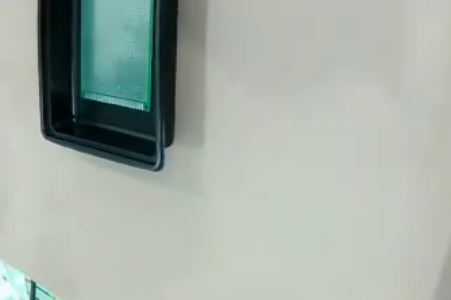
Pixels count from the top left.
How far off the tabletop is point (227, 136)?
about 0mm
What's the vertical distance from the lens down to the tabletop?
about 271mm
